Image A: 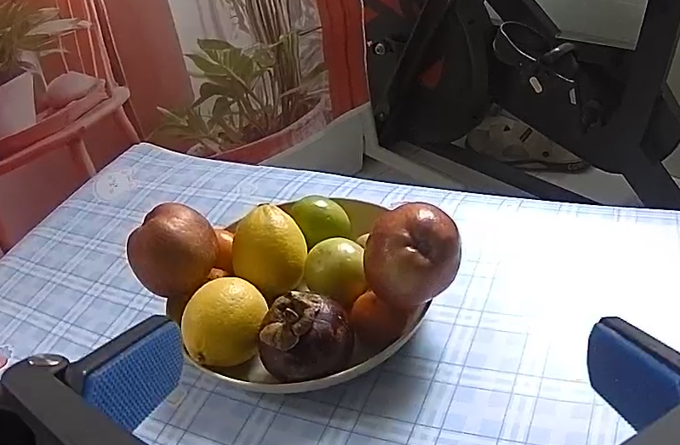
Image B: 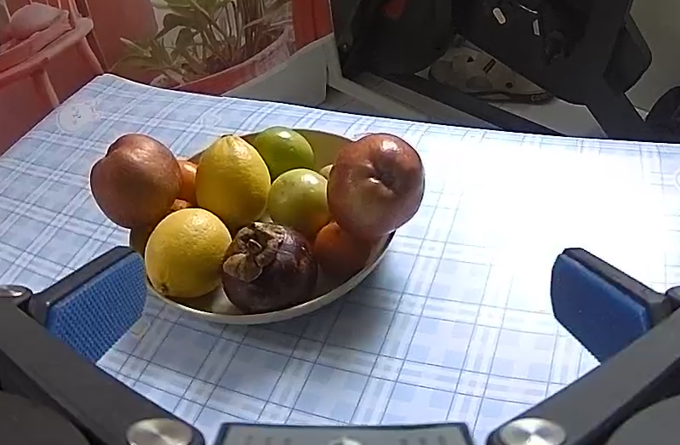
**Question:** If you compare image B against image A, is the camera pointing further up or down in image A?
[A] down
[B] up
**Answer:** B

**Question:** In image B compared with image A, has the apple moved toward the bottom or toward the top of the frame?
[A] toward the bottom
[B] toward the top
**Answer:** B

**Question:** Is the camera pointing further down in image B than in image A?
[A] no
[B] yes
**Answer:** B

